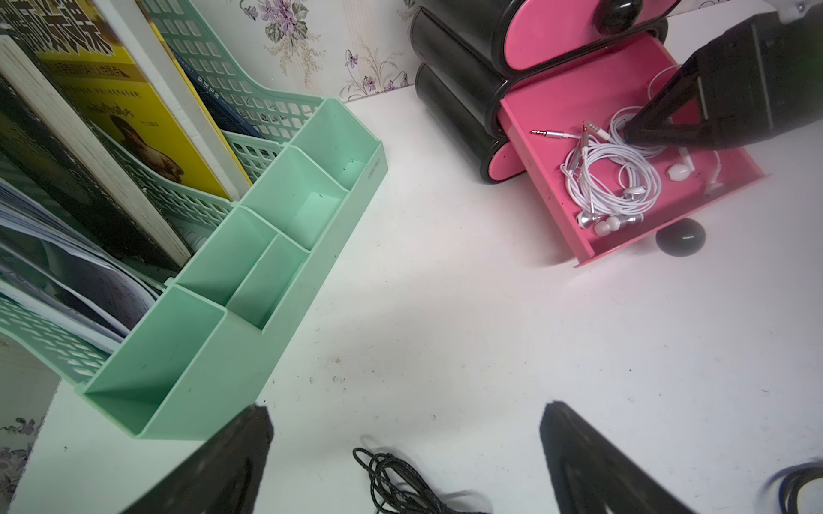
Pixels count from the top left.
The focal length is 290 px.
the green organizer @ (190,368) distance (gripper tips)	17 cm
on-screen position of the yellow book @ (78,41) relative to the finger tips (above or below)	above
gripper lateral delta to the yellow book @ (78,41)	27 cm to the left
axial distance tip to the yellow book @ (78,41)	22 cm
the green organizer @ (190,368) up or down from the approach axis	down
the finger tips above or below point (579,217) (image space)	below
